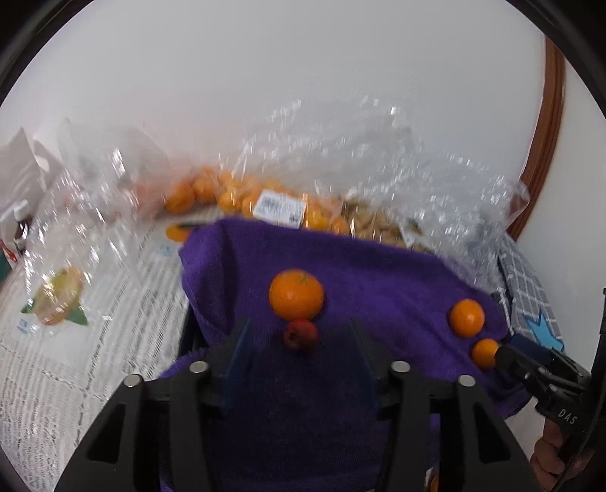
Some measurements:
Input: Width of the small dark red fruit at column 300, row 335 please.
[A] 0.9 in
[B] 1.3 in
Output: [A]
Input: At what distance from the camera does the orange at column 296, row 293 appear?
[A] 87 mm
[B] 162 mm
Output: [B]
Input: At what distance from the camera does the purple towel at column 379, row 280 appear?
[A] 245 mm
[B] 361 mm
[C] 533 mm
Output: [A]
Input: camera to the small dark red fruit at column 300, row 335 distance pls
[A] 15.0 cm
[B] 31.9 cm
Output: [A]
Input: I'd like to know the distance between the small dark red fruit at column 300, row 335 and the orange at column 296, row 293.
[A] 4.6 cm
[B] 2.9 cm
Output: [B]
